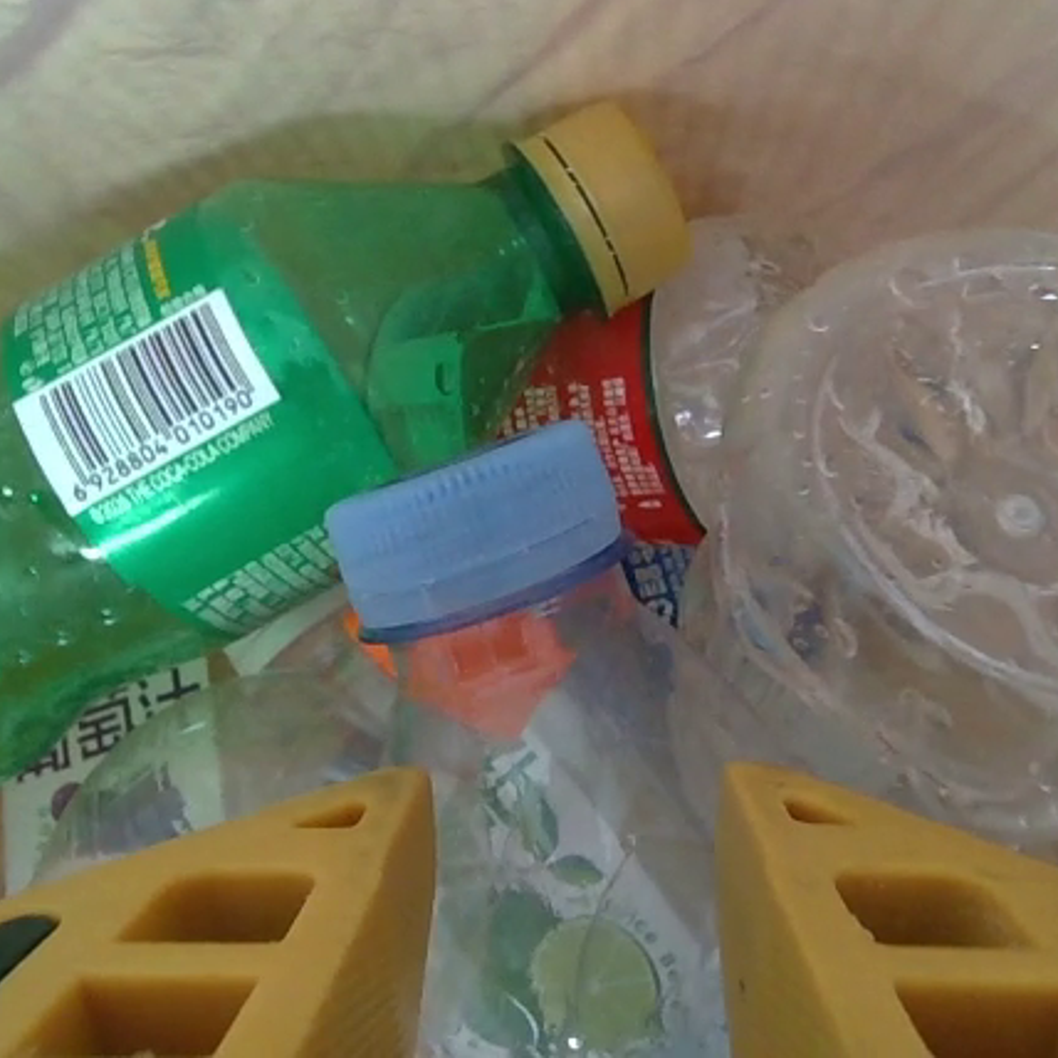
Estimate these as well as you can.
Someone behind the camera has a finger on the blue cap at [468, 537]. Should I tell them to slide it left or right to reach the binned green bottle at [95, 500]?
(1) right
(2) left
2

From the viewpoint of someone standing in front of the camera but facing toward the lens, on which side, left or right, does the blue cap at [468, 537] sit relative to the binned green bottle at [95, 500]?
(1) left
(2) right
1

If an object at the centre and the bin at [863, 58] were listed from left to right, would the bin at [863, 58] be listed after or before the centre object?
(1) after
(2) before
1

